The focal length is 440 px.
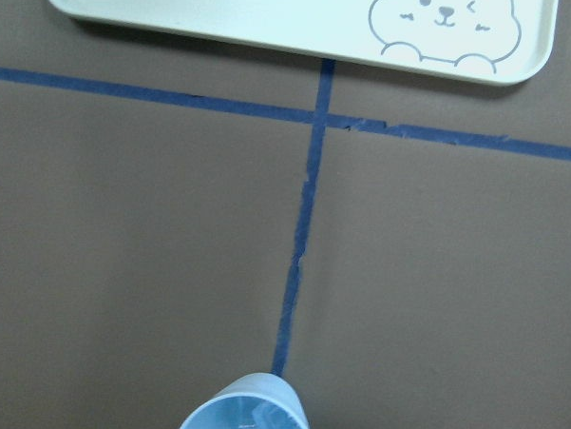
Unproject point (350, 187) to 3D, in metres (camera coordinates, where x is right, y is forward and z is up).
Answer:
(0.047, 0.319, 0.019)

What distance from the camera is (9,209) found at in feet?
1.08

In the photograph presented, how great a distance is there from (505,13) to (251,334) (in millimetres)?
301

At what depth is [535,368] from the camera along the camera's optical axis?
0.30m

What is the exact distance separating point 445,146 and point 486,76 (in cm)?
5.7

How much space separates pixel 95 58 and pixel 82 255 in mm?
149

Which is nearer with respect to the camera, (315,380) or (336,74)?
(315,380)

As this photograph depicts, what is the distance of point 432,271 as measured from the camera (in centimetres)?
31.1

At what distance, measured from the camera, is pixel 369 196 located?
12.51 inches

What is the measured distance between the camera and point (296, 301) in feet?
1.03

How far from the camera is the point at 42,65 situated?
339 millimetres

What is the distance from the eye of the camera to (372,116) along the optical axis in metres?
0.32

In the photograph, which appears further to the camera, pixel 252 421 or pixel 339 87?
pixel 339 87

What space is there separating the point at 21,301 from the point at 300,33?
0.932 feet

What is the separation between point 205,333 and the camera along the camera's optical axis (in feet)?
1.03

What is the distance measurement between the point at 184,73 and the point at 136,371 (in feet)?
0.72

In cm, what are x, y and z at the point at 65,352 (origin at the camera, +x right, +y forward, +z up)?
(-15.8, 31.7, -9.9)

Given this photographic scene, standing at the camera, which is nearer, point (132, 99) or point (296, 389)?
point (296, 389)

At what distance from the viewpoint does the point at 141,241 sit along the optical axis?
1.057 feet

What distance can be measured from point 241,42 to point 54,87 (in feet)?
0.48

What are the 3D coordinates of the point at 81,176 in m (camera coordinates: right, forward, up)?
(-0.152, 0.329, 0.028)
